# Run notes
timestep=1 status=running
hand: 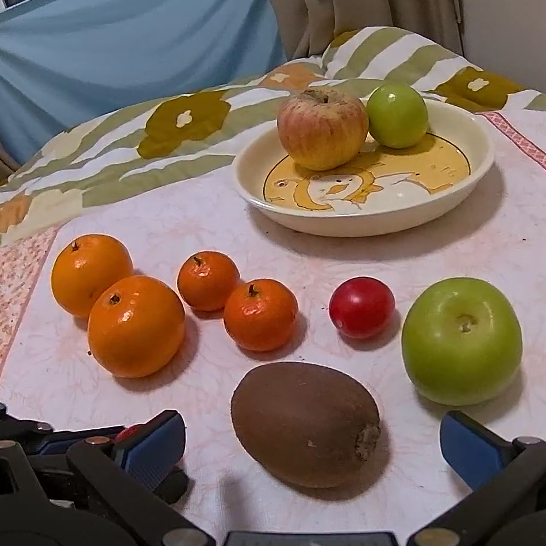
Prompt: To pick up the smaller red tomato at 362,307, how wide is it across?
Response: 33 millimetres

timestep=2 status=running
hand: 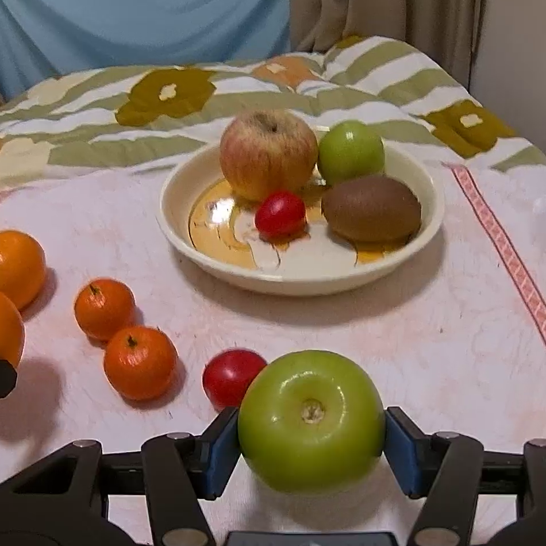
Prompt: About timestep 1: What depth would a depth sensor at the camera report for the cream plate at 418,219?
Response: 247 millimetres

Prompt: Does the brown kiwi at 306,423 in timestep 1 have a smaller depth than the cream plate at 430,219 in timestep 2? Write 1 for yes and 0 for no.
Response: 1

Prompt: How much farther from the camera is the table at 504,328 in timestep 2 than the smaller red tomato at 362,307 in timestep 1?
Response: 40 millimetres

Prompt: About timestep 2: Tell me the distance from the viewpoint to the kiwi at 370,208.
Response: 264 millimetres

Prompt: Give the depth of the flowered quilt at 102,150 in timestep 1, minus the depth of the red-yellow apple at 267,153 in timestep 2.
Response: 712 millimetres

